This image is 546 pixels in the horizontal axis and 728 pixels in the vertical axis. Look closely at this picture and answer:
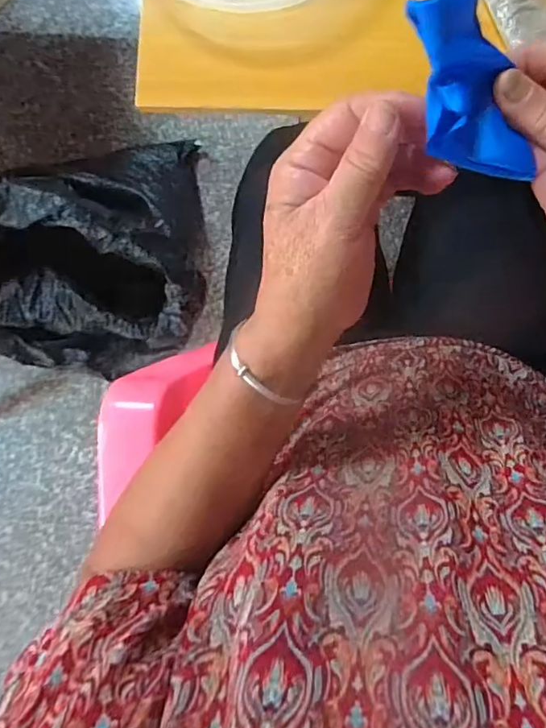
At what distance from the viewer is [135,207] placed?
841mm

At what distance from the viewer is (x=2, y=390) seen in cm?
110.0

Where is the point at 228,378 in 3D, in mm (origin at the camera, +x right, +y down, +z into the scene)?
(-20, 2, 281)

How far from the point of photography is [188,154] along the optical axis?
0.911 m

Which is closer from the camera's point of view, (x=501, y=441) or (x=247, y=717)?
(x=247, y=717)

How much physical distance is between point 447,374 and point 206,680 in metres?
0.254

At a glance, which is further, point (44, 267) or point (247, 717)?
point (44, 267)

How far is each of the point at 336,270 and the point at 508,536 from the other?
6.35 inches

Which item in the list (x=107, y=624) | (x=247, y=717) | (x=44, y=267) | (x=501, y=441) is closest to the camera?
(x=247, y=717)

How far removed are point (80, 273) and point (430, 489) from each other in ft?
2.144

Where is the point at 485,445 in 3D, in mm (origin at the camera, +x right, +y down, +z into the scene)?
(142, 50, 340)

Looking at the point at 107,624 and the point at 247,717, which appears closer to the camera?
the point at 247,717

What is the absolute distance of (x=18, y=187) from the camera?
2.212ft

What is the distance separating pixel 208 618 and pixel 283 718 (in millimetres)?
71

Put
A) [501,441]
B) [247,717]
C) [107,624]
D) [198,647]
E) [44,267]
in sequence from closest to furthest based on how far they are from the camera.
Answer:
[247,717] < [198,647] < [107,624] < [501,441] < [44,267]

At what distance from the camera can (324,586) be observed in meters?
0.255

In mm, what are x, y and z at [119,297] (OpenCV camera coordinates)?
(-224, -117, 840)

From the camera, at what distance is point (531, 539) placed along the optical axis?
0.262m

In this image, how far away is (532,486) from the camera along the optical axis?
29.3 centimetres

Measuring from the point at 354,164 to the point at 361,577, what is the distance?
186 millimetres

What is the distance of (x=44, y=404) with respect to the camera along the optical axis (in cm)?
108.1

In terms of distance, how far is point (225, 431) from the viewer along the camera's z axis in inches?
11.81

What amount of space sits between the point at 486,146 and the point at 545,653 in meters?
0.207
